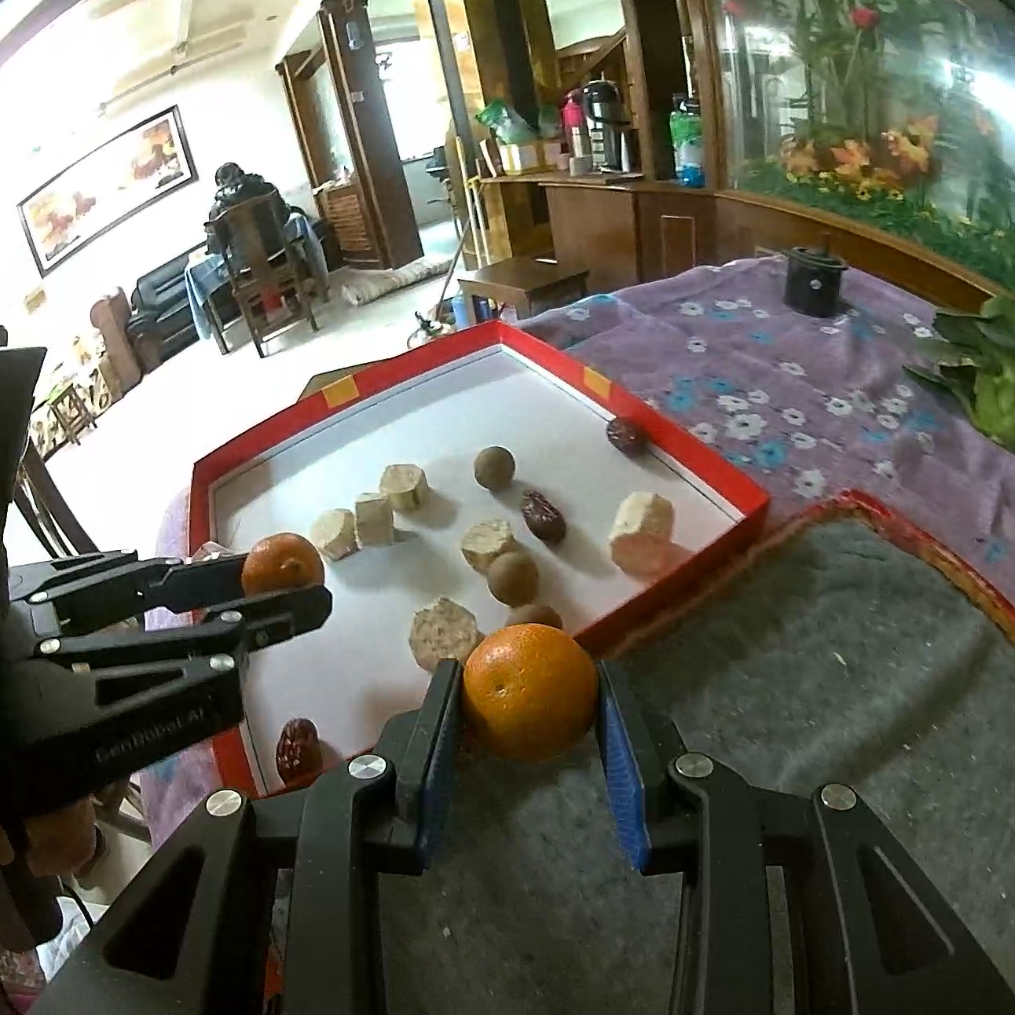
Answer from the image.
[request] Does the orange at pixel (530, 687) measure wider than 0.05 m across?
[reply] No.
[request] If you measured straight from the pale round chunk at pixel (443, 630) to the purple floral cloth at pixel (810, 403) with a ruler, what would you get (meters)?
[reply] Best guess: 0.287 m.
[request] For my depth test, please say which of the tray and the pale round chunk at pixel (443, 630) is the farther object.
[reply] The tray is the more distant one.
